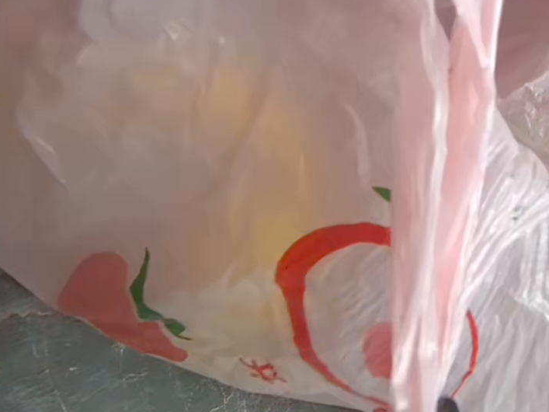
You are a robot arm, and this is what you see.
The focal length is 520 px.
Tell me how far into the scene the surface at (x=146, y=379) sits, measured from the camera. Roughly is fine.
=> Around 27 cm.
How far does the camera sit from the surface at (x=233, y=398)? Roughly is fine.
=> Around 29 cm.
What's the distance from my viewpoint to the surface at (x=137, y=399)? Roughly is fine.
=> Around 27 cm.
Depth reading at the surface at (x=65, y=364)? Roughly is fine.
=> Around 26 cm.
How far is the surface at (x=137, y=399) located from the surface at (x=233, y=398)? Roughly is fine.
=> Around 4 cm.
